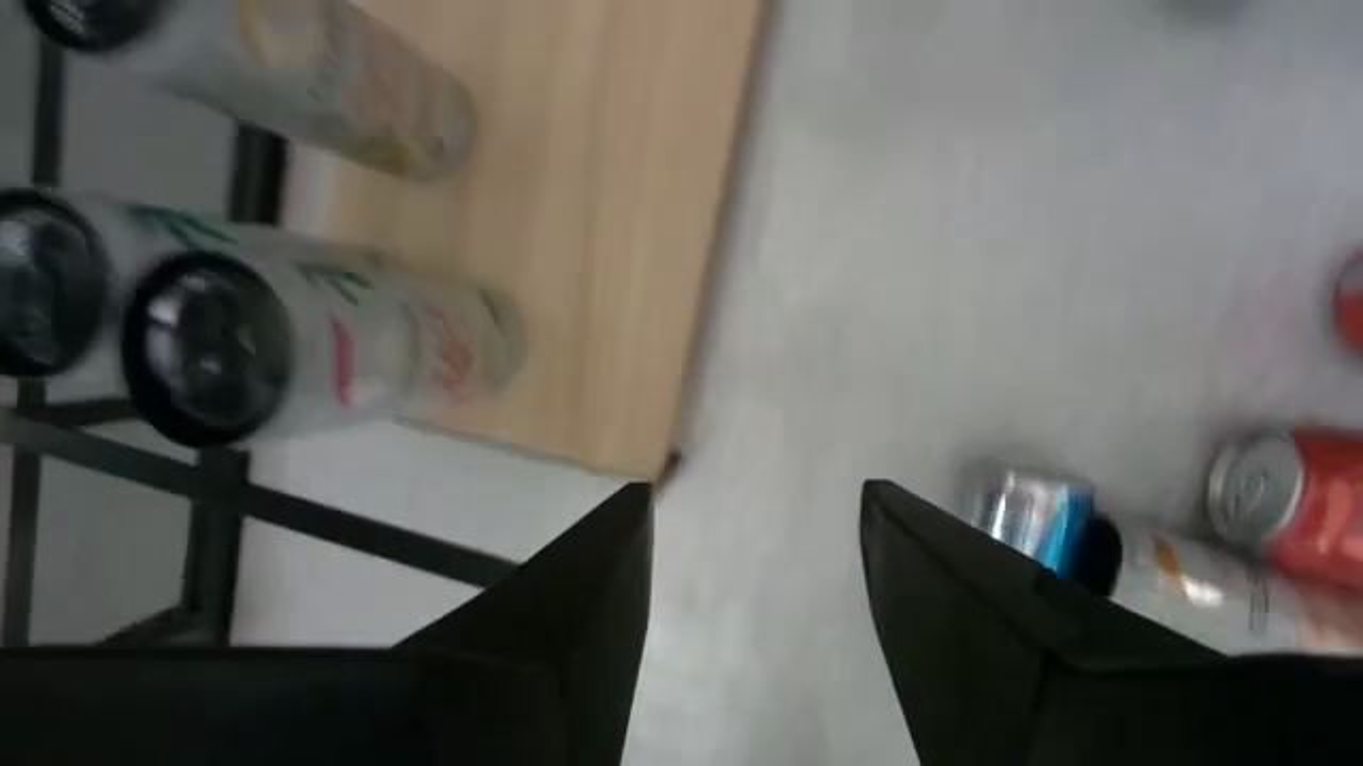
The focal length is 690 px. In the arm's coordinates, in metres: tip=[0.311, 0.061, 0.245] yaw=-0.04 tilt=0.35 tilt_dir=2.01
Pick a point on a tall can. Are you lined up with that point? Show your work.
Tall can: pixel (282, 347)
Spot straight below the gripper: (791, 409)
Offset right in the picture ≈ -0.125 m
Offset up in the picture ≈ 0.027 m
Picture right, in the arm's axes = (cos(yaw), sin(yaw)) = (cos(-0.04), sin(-0.04)) = (0.999, -0.040)
Picture up, in the arm's axes = (-sin(yaw), cos(yaw)) = (0.040, 0.999)
Move = offset right × picture right + offset up × picture up = -0.125 × (0.999, -0.040) + 0.027 × (0.040, 0.999) = (-0.124, 0.032) m
Target = tip + move = (0.311, 0.061) + (-0.124, 0.032) = (0.187, 0.093) m
Length of the move = √((-0.124)² + 0.032²) = 0.128 m
Lined up (within 0.02 m)? 0.128 ≥ 0.02, so no
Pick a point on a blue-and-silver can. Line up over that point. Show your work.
Blue-and-silver can: pixel (1029, 503)
Spot straight below the gripper: (791, 409)
Offset right in the picture ≈ 0.108 m
Offset up in the picture ≈ -0.040 m
Picture right, in the arm's axes = (cos(yaw), sin(yaw)) = (cos(-0.04), sin(-0.04)) = (0.999, -0.040)
Picture up, in the arm's axes = (-sin(yaw), cos(yaw)) = (0.040, 0.999)
Move = offset right × picture right + offset up × picture up = 0.108 × (0.999, -0.040) + (-0.040) × (0.040, 0.999) = (0.106, -0.044) m
Target = tip + move = (0.311, 0.061) + (0.106, -0.044) = (0.417, 0.017) m
Length of the move = √(0.106² + (-0.044)²) = 0.115 m
Lined up before the move (within 0.02 m)? 0.115 ≥ 0.02, so no
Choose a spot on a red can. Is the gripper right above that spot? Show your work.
Red can: pixel (1285, 488)
Spot straight below the gripper: (791, 409)
Offset right in the picture ≈ 0.209 m
Offset up in the picture ≈ -0.030 m
Picture right, in the arm's axes = (cos(yaw), sin(yaw)) = (cos(-0.04), sin(-0.04)) = (0.999, -0.040)
Picture up, in the arm's axes = (-sin(yaw), cos(yaw)) = (0.040, 0.999)
Move = offset right × picture right + offset up × picture up = 0.209 × (0.999, -0.040) + (-0.030) × (0.040, 0.999) = (0.208, -0.038) m
Target = tip + move = (0.311, 0.061) + (0.208, -0.038) = (0.519, 0.023) m
Length of the move = √(0.208² + (-0.038)²) = 0.211 m
Lined up (within 0.02 m)? 0.211 ≥ 0.02, so no
